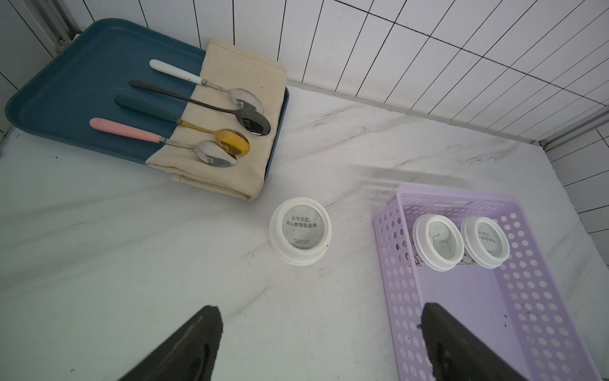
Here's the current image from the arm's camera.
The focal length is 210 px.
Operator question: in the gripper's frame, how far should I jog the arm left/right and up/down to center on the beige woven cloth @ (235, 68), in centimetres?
Left by 13.2 cm, up by 9.9 cm.
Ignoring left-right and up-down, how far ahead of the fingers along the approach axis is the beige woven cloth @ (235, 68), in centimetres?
34.8 cm.
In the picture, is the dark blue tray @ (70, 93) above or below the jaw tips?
Above.
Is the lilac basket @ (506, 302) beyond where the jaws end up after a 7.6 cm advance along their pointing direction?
Yes.
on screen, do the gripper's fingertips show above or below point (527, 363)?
Above.
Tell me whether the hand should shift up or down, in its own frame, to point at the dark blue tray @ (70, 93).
Up.
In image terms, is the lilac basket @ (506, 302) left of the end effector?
No.
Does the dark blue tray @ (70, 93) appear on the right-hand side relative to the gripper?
No.
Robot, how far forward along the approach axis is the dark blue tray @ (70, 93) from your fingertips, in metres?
0.249 m.
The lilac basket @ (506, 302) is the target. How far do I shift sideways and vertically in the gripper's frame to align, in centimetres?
Right by 33.2 cm, down by 23.8 cm.
